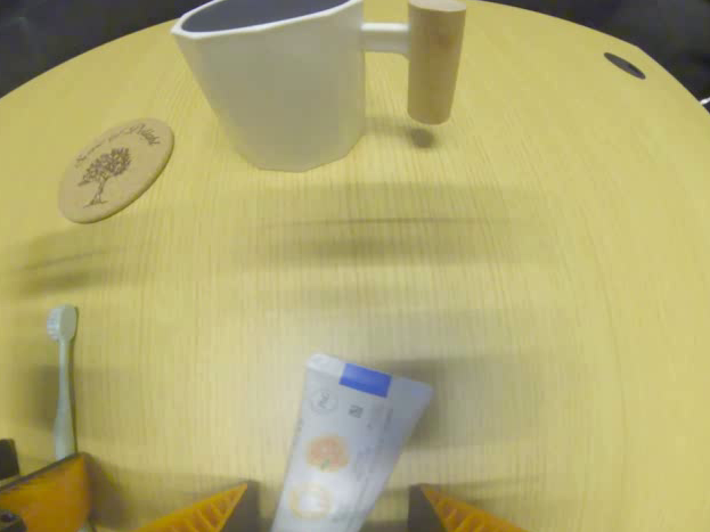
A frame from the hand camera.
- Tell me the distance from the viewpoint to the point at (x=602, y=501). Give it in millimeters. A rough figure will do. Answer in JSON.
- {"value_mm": 102}
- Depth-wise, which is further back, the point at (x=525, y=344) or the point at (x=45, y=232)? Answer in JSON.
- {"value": "point at (x=45, y=232)"}
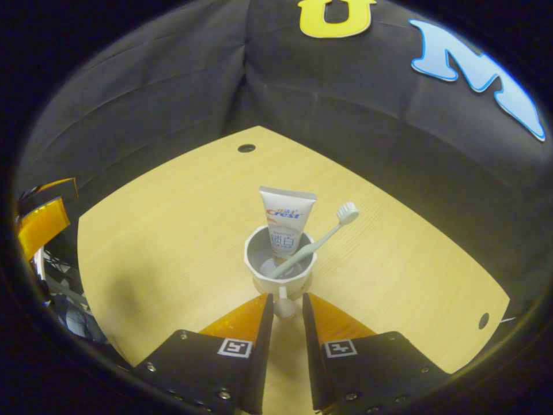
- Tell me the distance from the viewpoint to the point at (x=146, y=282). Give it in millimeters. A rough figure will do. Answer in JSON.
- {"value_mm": 206}
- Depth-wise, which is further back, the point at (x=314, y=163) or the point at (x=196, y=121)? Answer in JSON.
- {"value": "point at (x=196, y=121)"}
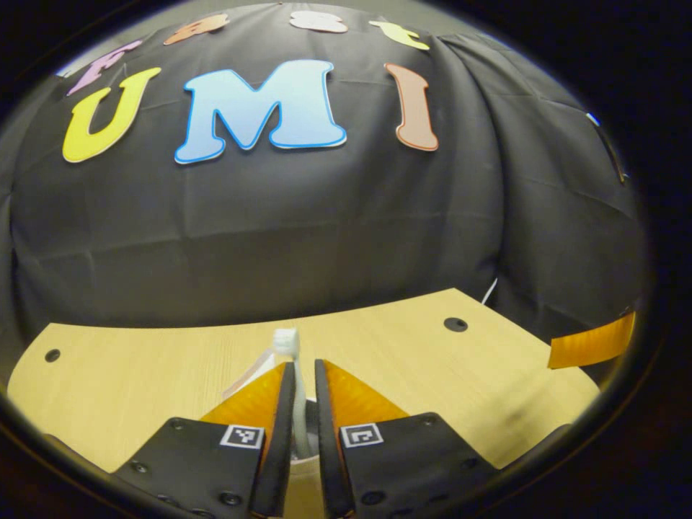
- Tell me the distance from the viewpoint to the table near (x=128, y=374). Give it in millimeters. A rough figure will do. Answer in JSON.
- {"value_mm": 220}
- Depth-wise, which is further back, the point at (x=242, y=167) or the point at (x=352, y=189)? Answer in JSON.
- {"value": "point at (x=352, y=189)"}
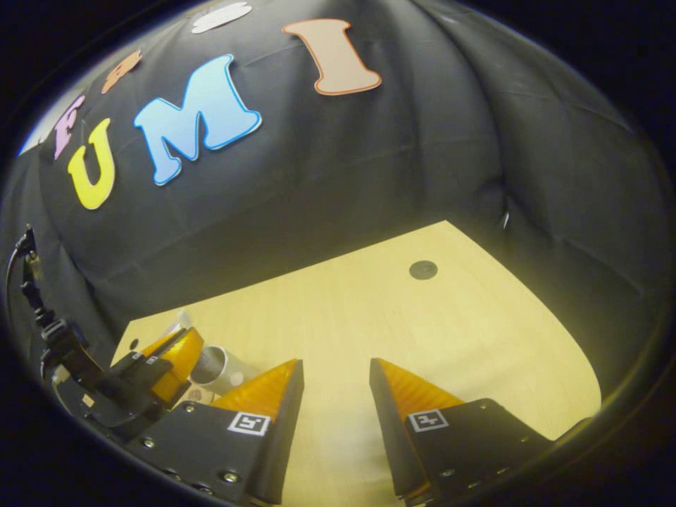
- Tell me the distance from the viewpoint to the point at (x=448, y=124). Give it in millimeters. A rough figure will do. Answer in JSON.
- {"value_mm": 421}
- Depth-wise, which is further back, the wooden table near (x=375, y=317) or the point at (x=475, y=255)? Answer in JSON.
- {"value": "point at (x=475, y=255)"}
